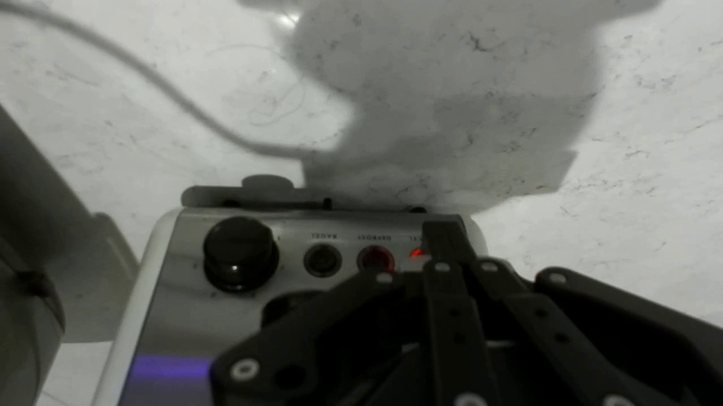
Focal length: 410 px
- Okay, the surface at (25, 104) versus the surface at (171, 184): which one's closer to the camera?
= surface at (25, 104)
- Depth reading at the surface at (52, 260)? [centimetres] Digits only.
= 25
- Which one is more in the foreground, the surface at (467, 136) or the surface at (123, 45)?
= surface at (123, 45)
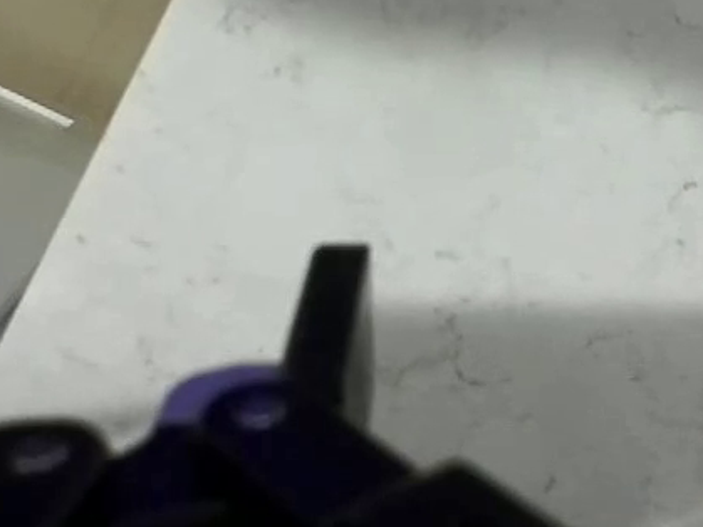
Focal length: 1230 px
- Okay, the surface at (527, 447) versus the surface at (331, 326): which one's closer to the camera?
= surface at (331, 326)
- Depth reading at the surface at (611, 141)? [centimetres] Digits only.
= 33
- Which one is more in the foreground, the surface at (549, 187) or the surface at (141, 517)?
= surface at (141, 517)
